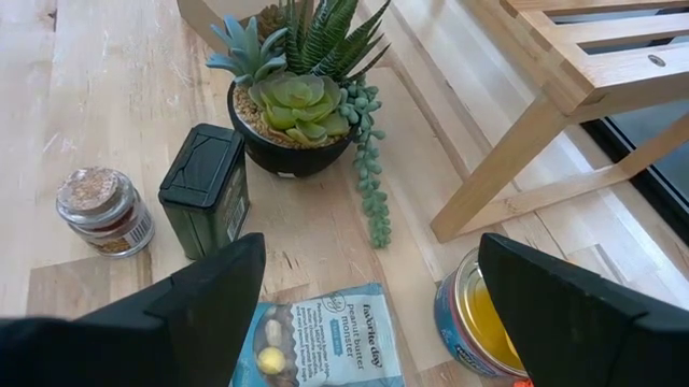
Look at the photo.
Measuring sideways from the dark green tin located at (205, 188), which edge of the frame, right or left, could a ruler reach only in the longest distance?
Right

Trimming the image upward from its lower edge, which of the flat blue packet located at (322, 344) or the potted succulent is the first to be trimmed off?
The flat blue packet

